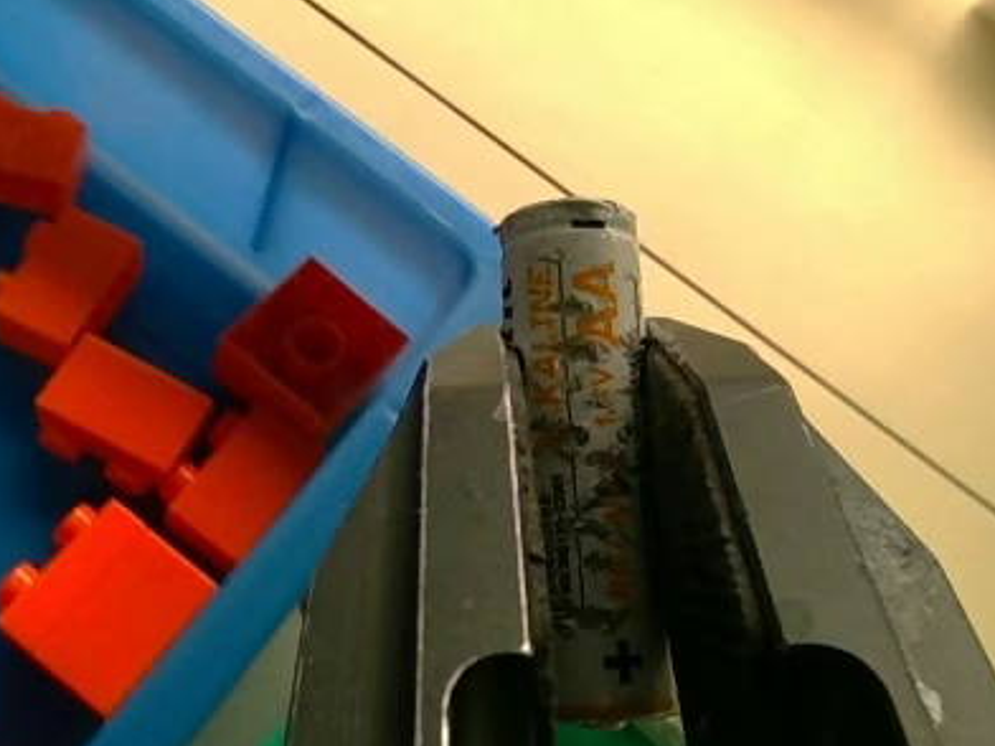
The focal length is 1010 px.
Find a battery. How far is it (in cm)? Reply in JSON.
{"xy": [569, 252], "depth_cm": 9.6}
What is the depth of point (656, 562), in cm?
8.4
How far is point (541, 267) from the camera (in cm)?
9.6
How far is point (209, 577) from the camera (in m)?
0.193
